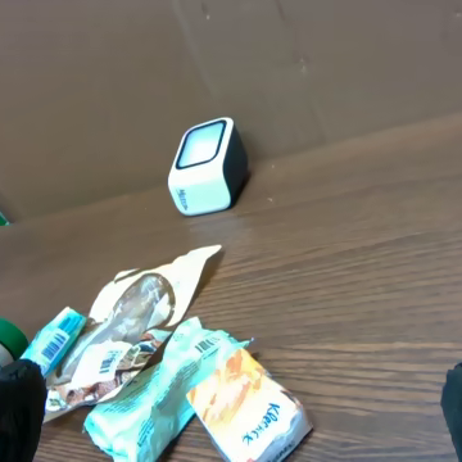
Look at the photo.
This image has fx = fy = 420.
<question>If the teal packet @ [155, 390] were nudged slightly to the right from the camera's view, would the teal packet @ [155, 390] and the orange packet @ [245, 404] end up closer together or further apart?</question>
<answer>closer together</answer>
<question>If this photo were flipped left-to-right, would the teal packet @ [155, 390] appear to the right or left of the orange packet @ [245, 404]?</question>
<answer>right</answer>
